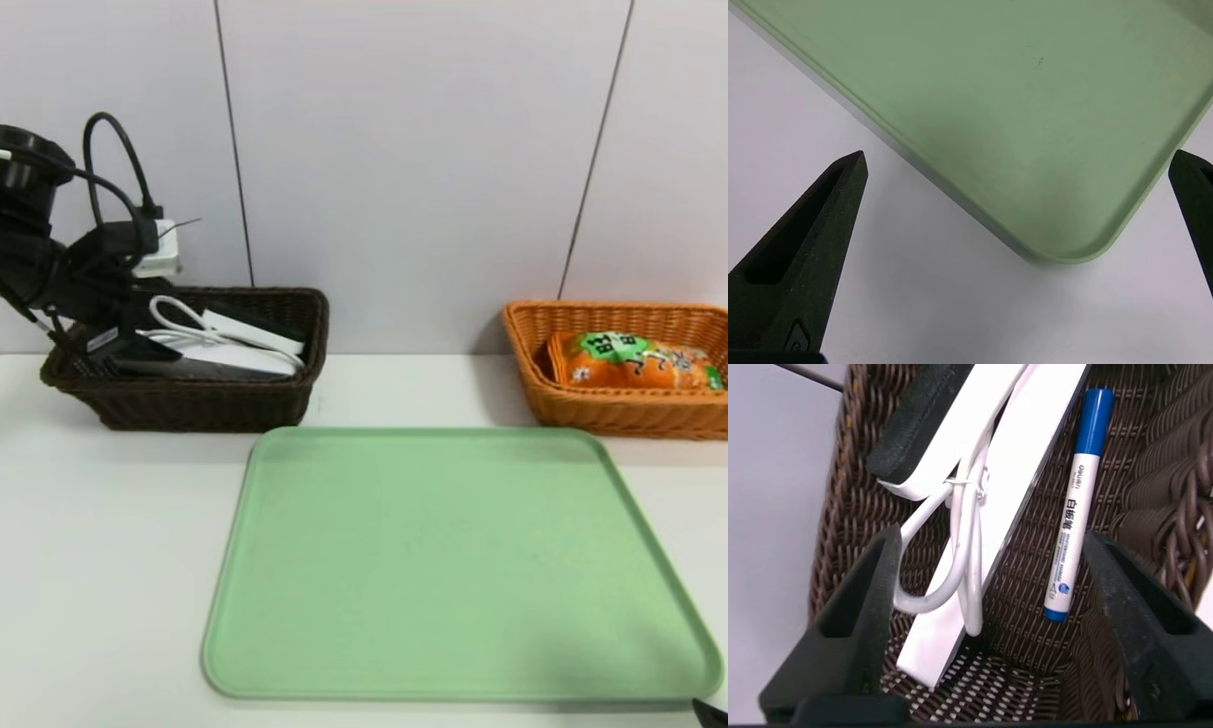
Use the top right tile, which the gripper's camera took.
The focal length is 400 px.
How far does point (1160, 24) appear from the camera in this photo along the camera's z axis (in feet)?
0.965

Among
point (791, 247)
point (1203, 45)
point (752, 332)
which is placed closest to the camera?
point (752, 332)

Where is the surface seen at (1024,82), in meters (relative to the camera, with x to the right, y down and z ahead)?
(0.037, -0.068, 0.270)

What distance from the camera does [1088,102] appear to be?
267 mm

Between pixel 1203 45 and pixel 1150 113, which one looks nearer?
pixel 1150 113

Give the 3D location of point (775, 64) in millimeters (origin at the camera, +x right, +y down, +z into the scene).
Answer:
(-131, -79, 267)

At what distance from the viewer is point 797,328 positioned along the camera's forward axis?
2.95 inches

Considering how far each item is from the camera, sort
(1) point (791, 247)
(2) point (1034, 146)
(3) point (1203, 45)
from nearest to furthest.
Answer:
(1) point (791, 247) → (2) point (1034, 146) → (3) point (1203, 45)

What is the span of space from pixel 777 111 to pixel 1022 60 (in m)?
0.165

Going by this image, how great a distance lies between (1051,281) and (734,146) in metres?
0.207

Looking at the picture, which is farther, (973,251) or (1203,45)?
(1203,45)

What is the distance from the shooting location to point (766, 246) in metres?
0.082

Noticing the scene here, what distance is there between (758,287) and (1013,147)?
0.642 feet

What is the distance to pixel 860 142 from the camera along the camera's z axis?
0.250 metres

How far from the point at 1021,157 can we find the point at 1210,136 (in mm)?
134

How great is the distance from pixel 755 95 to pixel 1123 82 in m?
0.247

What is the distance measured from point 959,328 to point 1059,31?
215mm

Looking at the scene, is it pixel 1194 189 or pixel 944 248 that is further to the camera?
pixel 944 248

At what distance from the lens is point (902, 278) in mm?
223

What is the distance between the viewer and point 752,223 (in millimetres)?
230

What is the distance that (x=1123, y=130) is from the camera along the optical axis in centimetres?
26.1

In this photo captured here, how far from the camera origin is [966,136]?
254mm

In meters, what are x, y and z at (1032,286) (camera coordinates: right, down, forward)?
(0.036, 0.059, 0.225)
